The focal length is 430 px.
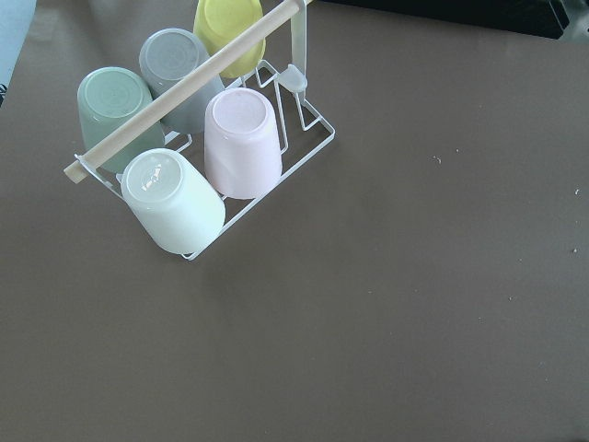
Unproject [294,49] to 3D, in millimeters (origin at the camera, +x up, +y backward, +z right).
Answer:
(171, -421, 0)

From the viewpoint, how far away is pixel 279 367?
0.455 metres

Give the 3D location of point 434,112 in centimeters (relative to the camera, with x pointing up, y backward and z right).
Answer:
(13.5, -52.3, 17.1)

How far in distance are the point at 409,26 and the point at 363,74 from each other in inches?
3.67

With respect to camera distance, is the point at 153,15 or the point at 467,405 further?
the point at 153,15

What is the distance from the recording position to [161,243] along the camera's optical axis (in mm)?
381

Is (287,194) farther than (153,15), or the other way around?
(153,15)

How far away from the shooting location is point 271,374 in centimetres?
45.3

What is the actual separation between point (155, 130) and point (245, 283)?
18.7 cm

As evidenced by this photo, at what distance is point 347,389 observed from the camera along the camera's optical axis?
451 mm

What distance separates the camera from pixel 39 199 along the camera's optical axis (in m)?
0.491

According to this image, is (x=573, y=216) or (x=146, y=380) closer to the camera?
(x=146, y=380)

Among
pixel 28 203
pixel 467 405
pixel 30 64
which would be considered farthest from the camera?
pixel 30 64

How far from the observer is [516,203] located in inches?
19.64

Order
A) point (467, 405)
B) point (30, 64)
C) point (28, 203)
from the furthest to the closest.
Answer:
point (30, 64) > point (28, 203) > point (467, 405)

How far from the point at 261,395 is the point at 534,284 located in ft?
1.063

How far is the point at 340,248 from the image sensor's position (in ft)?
1.589

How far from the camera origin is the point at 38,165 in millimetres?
500

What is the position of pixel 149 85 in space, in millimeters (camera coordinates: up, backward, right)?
(117, -361, -123)

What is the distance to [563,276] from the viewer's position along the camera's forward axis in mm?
481

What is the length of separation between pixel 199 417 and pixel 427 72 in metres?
0.480

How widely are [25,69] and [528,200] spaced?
2.063 feet

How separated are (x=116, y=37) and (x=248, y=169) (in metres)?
0.313
